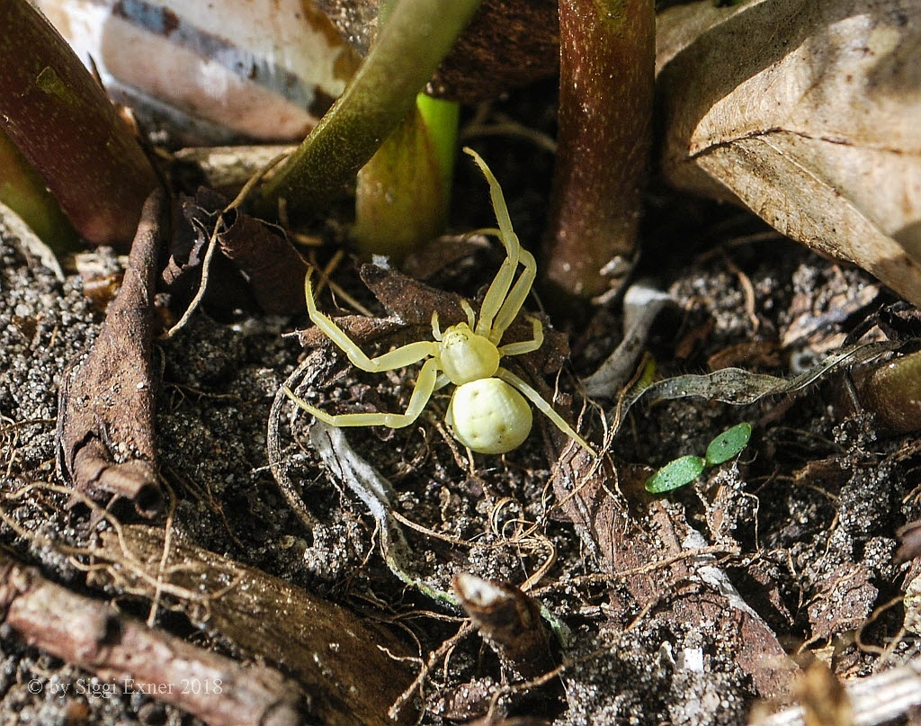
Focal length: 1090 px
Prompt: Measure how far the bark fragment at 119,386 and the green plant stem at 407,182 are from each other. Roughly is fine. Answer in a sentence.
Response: The actual distance between the bark fragment at 119,386 and the green plant stem at 407,182 is close to 0.02 m.

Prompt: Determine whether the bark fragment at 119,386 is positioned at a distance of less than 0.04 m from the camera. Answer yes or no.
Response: no

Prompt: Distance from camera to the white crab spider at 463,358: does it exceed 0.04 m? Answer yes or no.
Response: yes

